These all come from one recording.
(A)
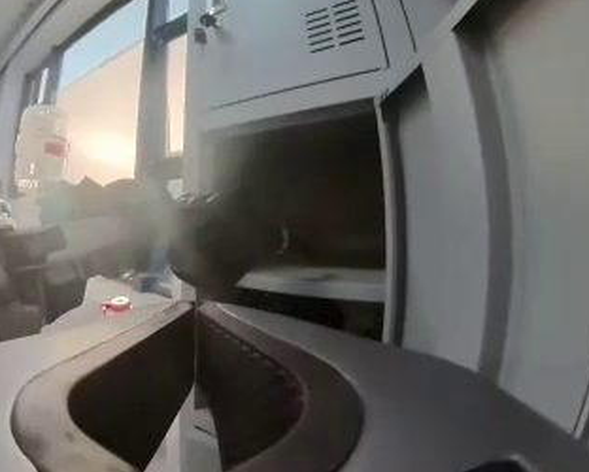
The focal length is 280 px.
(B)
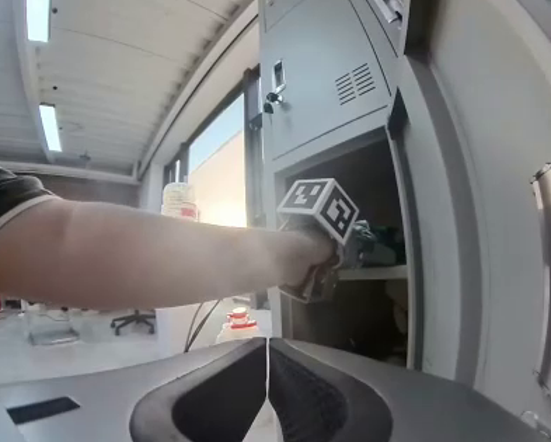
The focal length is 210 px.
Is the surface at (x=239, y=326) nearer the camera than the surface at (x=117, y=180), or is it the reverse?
Should be the surface at (x=239, y=326).
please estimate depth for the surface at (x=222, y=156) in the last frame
Maybe 7.5 feet.
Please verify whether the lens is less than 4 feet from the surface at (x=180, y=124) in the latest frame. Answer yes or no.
no
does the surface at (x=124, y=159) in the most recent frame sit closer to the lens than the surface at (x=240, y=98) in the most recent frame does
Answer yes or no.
no
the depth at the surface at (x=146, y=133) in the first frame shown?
About 4.4 feet.
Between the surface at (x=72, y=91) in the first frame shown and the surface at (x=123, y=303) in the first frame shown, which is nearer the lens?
Pretty sure it's the surface at (x=123, y=303) in the first frame shown.
